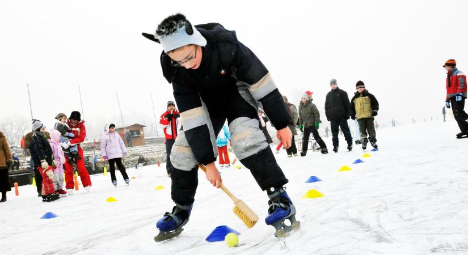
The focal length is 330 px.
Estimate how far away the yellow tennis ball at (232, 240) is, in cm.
196.7
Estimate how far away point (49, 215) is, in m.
4.062
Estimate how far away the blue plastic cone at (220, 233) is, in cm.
216.8
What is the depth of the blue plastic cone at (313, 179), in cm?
423.0
